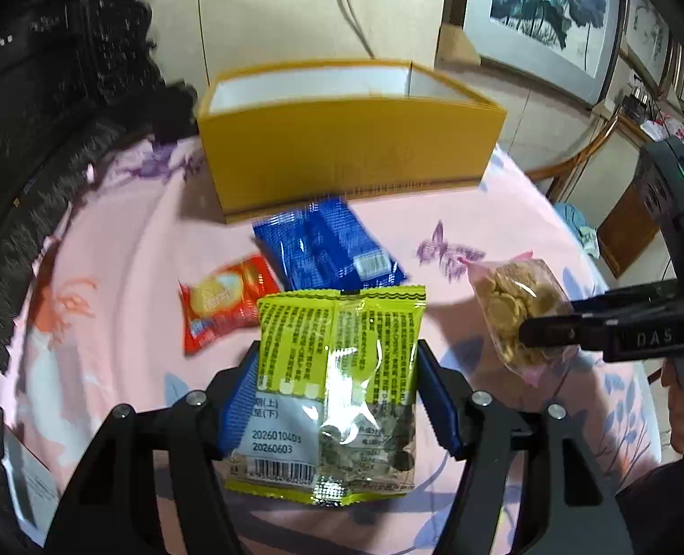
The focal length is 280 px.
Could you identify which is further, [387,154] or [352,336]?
[387,154]

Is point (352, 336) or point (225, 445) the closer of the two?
point (225, 445)

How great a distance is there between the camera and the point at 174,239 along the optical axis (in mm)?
253

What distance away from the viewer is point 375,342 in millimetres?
110

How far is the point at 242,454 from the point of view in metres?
0.083

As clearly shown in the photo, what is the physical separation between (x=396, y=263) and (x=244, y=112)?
0.174m

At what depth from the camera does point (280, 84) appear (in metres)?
0.342

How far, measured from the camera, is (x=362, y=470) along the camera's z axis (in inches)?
3.33

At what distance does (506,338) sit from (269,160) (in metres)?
0.233

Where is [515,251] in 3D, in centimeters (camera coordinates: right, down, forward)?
(19.3, -2.8, 26.4)

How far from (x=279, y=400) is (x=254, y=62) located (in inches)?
22.06

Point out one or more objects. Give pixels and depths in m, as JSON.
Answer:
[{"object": "yellow-green packet", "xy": [333, 392], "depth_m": 0.097}]

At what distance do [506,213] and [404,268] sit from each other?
181mm

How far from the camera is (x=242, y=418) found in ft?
0.271

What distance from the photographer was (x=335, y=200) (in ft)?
0.841

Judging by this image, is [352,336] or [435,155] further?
[435,155]

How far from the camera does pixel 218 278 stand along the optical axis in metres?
0.198

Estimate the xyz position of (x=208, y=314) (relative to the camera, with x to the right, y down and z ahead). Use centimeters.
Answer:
(-9.5, 2.7, 18.0)
